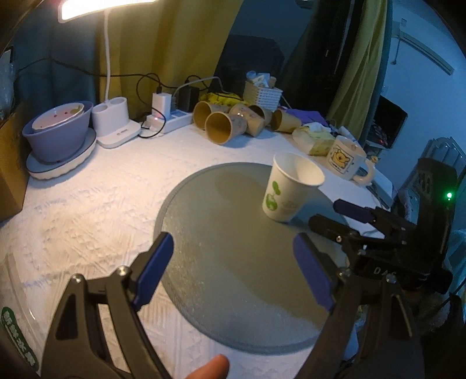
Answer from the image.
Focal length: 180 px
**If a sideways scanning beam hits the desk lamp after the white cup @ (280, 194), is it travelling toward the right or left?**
left

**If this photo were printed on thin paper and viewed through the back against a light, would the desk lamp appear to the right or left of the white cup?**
right

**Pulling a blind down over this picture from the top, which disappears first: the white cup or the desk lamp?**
the desk lamp

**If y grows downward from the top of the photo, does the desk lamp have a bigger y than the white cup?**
no

